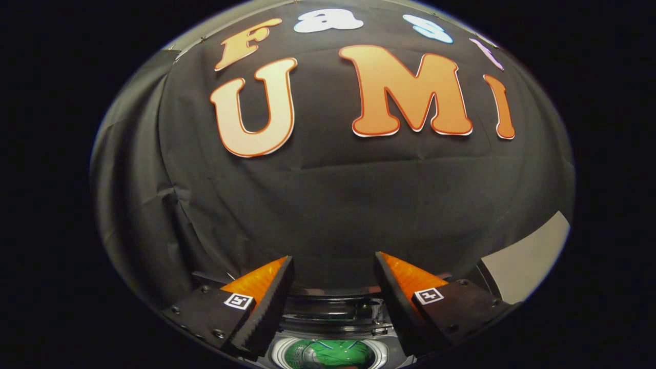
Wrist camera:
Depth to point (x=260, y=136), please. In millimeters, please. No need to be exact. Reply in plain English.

From the look of it, point (x=260, y=136) is 425 millimetres from the camera.

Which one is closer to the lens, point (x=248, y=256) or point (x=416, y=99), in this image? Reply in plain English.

Between point (x=248, y=256) and point (x=416, y=99), the lens is nearest to point (x=416, y=99).

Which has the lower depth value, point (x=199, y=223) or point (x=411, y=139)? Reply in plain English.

The nearer to the camera, of point (x=199, y=223) and point (x=411, y=139), is point (x=411, y=139).

